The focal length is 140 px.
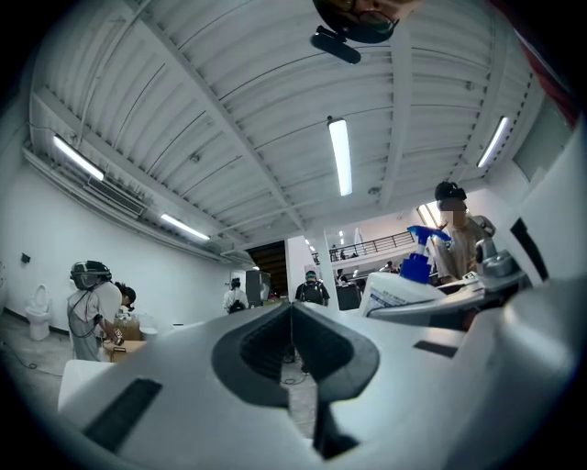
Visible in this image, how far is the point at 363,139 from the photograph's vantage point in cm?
149.6

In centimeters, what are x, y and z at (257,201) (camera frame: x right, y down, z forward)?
(-65.0, -61.3, 250.1)

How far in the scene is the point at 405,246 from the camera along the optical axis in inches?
225.21

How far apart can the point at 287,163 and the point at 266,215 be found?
3.468 ft

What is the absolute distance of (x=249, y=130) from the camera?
1.34 metres

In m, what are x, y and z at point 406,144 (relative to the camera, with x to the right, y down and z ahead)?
(1.707, -1.337, 1.485)

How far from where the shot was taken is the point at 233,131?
116.8cm

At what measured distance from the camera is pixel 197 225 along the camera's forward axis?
9.586ft

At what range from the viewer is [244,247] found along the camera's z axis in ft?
12.29

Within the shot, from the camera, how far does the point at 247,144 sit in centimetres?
139.6

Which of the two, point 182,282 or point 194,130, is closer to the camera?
point 194,130

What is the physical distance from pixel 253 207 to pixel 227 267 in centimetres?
323.4

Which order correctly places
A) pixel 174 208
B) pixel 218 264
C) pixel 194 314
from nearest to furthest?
1. pixel 174 208
2. pixel 194 314
3. pixel 218 264

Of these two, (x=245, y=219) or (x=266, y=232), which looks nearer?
(x=245, y=219)

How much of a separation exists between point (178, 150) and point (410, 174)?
3.74 m

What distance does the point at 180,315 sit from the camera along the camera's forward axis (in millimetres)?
2656

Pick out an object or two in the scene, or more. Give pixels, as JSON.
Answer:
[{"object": "bottle", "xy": [403, 288]}]

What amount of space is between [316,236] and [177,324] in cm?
411.3
